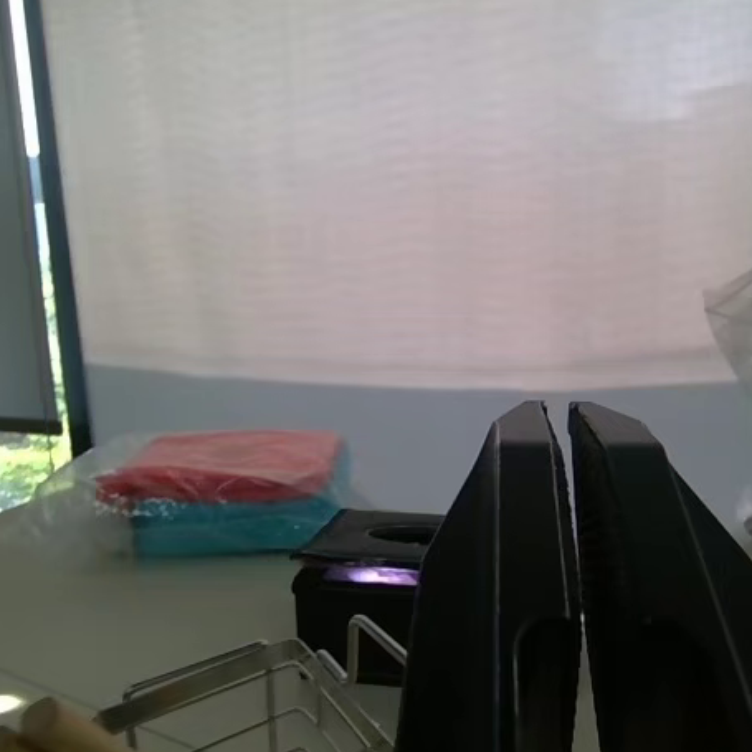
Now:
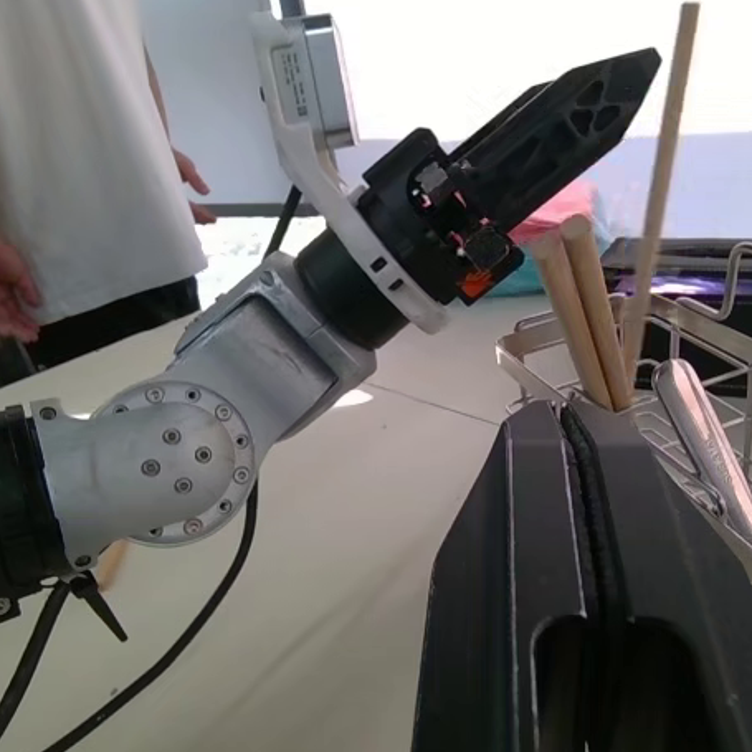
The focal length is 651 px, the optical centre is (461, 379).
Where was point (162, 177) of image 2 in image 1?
out of view
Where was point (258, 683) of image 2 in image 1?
out of view
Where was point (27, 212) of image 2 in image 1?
out of view
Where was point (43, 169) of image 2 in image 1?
out of view
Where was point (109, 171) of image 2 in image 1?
out of view
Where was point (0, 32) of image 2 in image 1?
out of view
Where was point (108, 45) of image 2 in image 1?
out of view
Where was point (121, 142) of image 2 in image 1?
out of view
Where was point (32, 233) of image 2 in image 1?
out of view
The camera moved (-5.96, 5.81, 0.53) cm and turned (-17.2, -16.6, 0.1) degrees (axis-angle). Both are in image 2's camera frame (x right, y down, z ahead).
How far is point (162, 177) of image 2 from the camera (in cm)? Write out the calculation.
Match in image 1: out of view, so can't triangulate
Depth by eye ≈ 100.9 cm
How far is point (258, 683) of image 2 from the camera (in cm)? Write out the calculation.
Match in image 1: out of view, so can't triangulate
Depth by eye ≈ 30.2 cm
